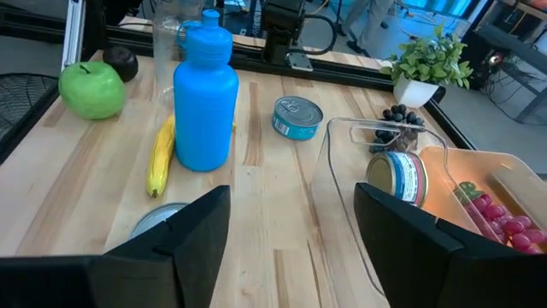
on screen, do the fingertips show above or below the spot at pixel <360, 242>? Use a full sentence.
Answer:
The fingertips appear above the spot at pixel <360, 242> in the picture.
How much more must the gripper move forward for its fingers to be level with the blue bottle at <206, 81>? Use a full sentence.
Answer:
The remaining forward travel before the fingers are even with the blue bottle at <206, 81> is 203 mm.
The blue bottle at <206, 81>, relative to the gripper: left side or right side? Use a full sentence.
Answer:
Relative to the end effector, the blue bottle at <206, 81> falls on the left.
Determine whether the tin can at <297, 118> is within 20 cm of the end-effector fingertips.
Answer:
no
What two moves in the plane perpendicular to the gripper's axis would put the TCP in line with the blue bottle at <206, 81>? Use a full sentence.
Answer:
The in-plane displacement from the gripper axis to the blue bottle at <206, 81> amounts to 80 mm left and 22 mm up.
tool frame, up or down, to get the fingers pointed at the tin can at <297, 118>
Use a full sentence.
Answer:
In gripper coordinates, the vertical direction toward the tin can at <297, 118> is down.
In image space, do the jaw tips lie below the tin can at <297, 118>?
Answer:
Yes.
